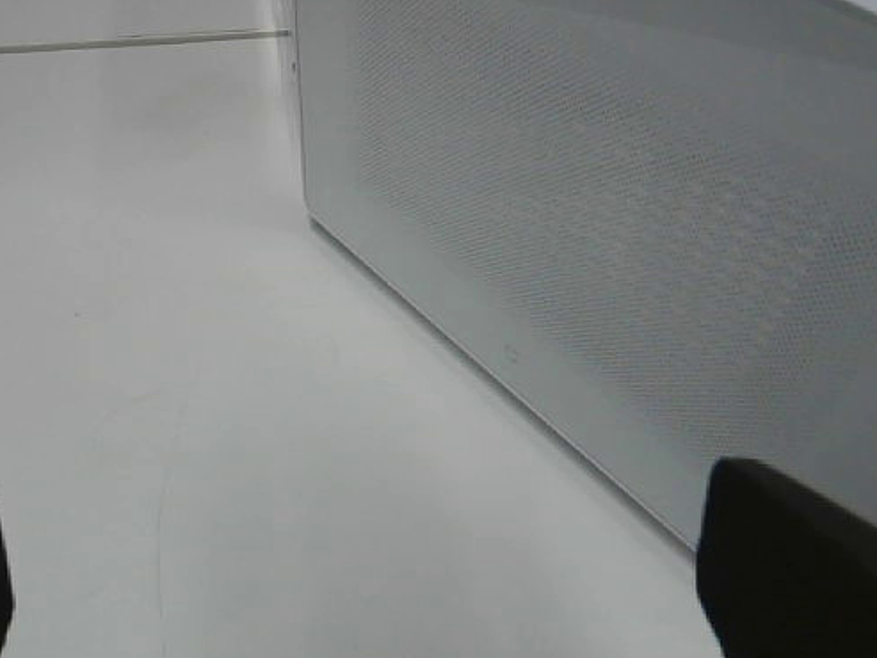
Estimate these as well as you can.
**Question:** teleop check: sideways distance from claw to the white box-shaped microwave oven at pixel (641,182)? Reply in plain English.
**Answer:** Seen from the wrist camera, the white box-shaped microwave oven at pixel (641,182) is offset from the fingertips by 10.4 centimeters right.

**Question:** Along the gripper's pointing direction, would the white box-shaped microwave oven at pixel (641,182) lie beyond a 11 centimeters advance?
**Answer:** yes

